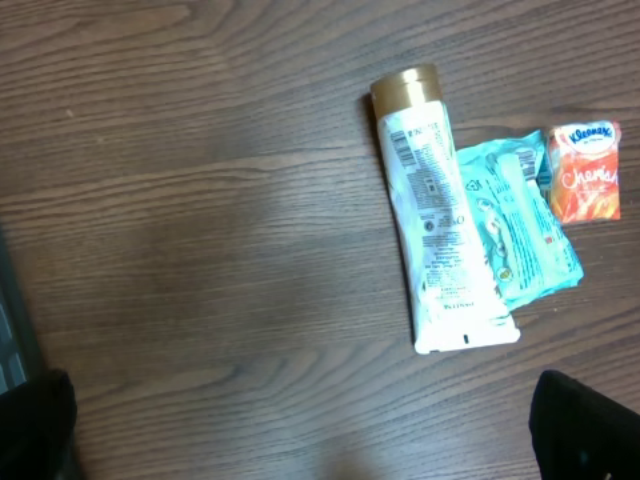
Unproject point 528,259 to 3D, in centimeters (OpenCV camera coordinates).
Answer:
(15.3, 1.4, 32.7)

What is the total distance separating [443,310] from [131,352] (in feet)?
0.808

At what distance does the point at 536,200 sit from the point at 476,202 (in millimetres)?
44

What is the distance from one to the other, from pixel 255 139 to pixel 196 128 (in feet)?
0.151

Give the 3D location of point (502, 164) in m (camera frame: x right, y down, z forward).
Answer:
(0.134, -0.056, 0.329)

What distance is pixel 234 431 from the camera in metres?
0.351

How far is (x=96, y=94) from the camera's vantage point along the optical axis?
1.055ft

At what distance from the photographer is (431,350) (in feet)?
1.127

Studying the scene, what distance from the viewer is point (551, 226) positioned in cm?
32.8

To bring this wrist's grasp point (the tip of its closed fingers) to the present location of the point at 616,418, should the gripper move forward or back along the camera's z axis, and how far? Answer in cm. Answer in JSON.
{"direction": "back", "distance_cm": 2.3}

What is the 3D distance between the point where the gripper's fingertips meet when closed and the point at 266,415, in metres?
0.282

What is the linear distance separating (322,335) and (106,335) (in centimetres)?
17.3

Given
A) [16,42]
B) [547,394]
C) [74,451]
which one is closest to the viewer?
[547,394]

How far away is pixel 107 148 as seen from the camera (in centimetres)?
32.5

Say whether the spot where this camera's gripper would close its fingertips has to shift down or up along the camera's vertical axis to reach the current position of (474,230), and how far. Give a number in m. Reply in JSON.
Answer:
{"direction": "up", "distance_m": 0.041}

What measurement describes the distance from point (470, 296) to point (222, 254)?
0.189 metres

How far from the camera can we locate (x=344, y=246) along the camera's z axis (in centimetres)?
34.6

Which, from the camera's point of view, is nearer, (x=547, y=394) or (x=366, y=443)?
(x=547, y=394)

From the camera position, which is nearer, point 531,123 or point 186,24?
point 186,24

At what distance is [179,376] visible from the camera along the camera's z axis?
344mm

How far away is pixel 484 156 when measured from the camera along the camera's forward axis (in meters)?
0.335

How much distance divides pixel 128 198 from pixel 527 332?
33.9 centimetres

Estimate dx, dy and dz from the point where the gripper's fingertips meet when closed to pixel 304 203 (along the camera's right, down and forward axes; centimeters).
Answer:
(-0.6, -6.3, 24.6)

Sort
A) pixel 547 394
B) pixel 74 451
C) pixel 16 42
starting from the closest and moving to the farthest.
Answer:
pixel 547 394, pixel 16 42, pixel 74 451

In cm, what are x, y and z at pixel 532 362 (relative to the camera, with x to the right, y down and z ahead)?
(17.5, 10.1, 36.7)

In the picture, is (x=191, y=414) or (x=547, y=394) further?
(x=191, y=414)

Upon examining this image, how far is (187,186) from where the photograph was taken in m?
0.333
